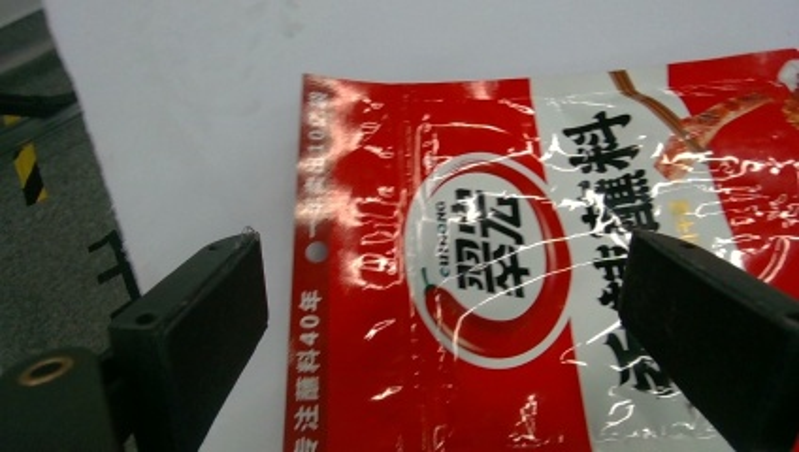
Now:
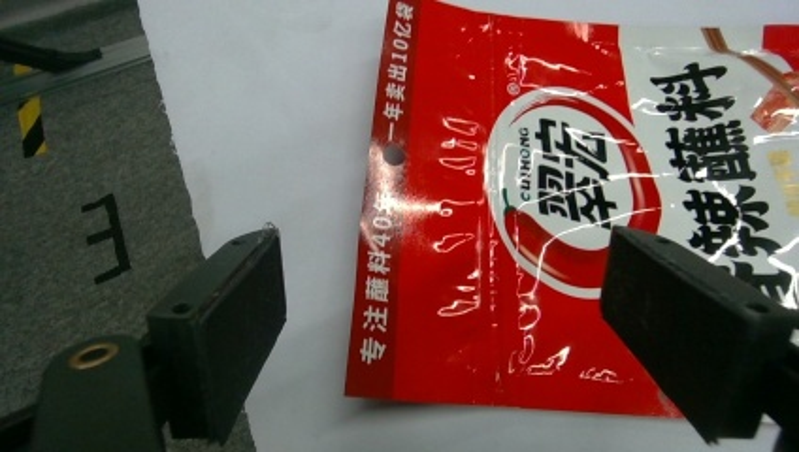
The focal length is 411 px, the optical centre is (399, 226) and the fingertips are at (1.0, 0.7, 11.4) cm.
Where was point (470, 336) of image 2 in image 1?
[395, 418]
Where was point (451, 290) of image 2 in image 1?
[376, 377]
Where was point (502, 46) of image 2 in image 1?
[417, 117]
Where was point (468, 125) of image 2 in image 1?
[386, 207]
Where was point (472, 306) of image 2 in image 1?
[396, 389]
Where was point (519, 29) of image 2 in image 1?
[433, 96]
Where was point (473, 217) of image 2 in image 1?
[394, 301]
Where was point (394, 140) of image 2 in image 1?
[316, 235]
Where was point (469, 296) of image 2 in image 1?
[393, 381]
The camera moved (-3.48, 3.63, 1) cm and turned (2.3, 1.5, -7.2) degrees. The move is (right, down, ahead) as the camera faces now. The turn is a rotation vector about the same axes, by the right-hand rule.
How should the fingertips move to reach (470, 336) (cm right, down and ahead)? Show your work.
In image 1: (395, 418)
Lens distortion: small
Without the rotation = (395, 418) rotated by (-2.3, -1.5, 7.2) degrees = (358, 436)
Shift in x = 358 − 470 = -112 px
Pixels from centre = 358 − 399 = -41 px
Depth = (focal length × move right − pixels from centre × move ahead) / shift = (411 × (-3.48) − (-41) × 1) / (-112) = (-1430.28 − (-41)) / (-112) = -1389.28 / (-112) = 12.4 cm
Right of the camera = (x − centre x) × depth / focal length = (470 − 399) × 12.4 / 411 = 2.1 cm
Down from the camera = (y − centre y) × depth / focal length = (336 − 226) × 12.4 / 411 = 3.3 cm
Offset = (right, down, depth) − fingertips = (2.1, 3.3, 12.4) − (1.0, 0.7, 11.4) = (1.1, 2.6, 1.0) cm
Between the fingers? no
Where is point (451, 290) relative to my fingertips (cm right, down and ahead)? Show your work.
In image 1: (376, 377)
Lens distortion: small
Without the rotation = (376, 377) rotated by (-2.3, -1.5, 7.2) degrees = (345, 392)
Shift in x = 345 − 451 = -106 px
Pixels from centre = 345 − 399 = -54 px
Depth = (focal length × move right − pixels from centre × move ahead) / shift = (411 × (-3.48) − (-54) × 1) / (-106) = (-1430.28 − (-54)) / (-106) = -1376.28 / (-106) = 13.0 cm
Right of the camera = (x − centre x) × depth / focal length = (451 − 399) × 13.0 / 411 = 1.6 cm
Down from the camera = (y − centre y) × depth / focal length = (290 − 226) × 13.0 / 411 = 2.0 cm
Offset = (right, down, depth) − fingertips = (1.6, 2.0, 13.0) − (1.0, 0.7, 11.4) = (0.6, 1.3, 1.6) cm
Between the fingers? maybe
